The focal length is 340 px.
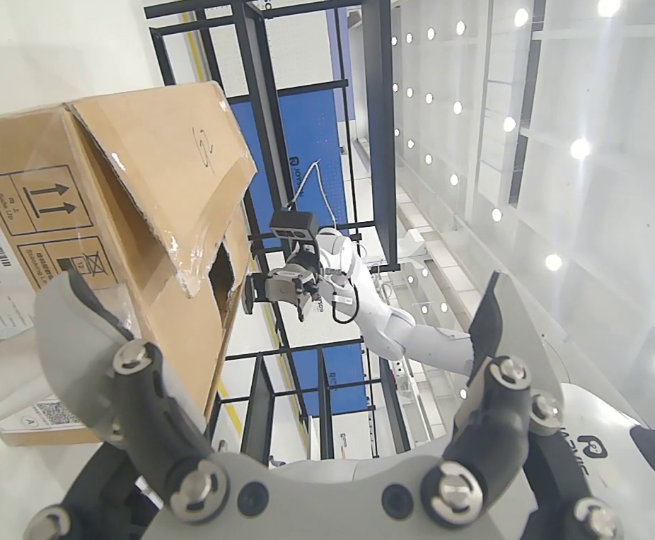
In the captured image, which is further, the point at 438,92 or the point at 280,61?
the point at 438,92

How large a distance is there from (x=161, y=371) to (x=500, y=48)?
585.0 cm

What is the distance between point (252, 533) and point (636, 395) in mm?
5901

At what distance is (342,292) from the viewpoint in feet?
1.911

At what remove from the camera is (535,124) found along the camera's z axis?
15.019 ft

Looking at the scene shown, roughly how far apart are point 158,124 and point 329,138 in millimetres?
2986

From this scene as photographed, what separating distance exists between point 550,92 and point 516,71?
1.701ft

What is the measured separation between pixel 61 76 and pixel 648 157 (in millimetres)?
5144

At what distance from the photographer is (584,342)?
4.697 m

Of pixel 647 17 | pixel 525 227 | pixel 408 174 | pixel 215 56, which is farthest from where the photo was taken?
pixel 408 174

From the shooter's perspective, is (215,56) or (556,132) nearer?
(215,56)

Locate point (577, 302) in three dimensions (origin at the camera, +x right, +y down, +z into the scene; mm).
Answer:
(3510, 453, 4652)

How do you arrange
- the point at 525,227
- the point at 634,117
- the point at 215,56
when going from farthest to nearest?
the point at 525,227, the point at 634,117, the point at 215,56

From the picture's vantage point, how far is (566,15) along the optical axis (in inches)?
147.70

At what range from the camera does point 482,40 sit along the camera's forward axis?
179.03 inches

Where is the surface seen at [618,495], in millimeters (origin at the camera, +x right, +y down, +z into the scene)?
(339, 263, 371)

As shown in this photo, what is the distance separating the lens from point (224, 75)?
2758mm

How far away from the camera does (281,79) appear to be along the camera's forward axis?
9.035 feet

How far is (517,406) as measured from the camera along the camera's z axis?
74 mm

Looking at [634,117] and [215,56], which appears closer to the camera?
[215,56]

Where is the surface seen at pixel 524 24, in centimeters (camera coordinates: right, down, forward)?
(250.5, -311.9, 404.5)

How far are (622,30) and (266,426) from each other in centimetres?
511.4

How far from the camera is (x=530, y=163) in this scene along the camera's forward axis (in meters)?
4.805
